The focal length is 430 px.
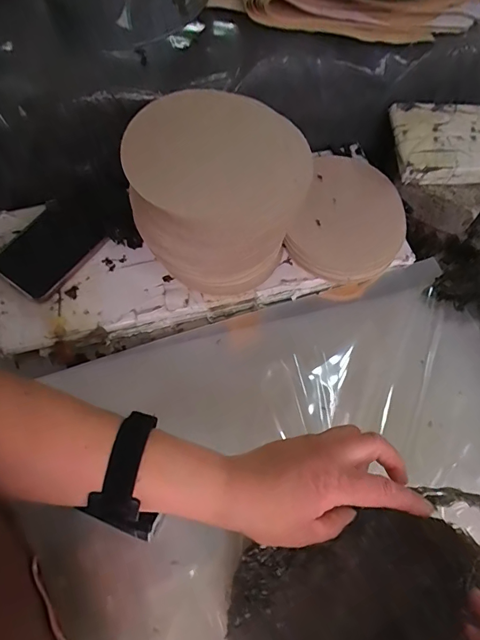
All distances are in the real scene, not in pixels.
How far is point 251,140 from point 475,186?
0.885ft

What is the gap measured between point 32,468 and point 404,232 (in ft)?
1.369

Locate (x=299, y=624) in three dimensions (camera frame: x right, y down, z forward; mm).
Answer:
(42, 212, 296)

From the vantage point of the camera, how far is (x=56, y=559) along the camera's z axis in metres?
0.393

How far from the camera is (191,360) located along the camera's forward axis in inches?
17.14

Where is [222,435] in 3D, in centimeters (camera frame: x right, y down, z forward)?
(-1.7, 11.2, 41.2)

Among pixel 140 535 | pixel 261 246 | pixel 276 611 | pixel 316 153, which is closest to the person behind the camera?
pixel 276 611

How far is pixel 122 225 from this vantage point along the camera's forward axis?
1.558 feet

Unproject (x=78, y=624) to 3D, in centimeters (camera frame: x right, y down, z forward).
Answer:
(-15.0, 28.3, 39.5)

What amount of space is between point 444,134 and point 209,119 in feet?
0.875

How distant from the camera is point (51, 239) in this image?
0.481 meters

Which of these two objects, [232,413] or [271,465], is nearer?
[271,465]

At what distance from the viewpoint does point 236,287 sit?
1.469 ft

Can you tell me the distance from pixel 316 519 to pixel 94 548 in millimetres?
240

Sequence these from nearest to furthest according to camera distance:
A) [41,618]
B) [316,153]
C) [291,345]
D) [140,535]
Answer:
[41,618] < [140,535] < [291,345] < [316,153]

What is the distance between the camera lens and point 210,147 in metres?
0.432

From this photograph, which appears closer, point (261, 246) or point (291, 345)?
point (261, 246)

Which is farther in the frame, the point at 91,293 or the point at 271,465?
the point at 91,293

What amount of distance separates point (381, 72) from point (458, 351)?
32.4 cm

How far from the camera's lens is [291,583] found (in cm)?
30.5

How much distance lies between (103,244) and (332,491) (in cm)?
34.2

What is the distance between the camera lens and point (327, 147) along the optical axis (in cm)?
53.1

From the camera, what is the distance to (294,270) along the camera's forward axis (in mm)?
470
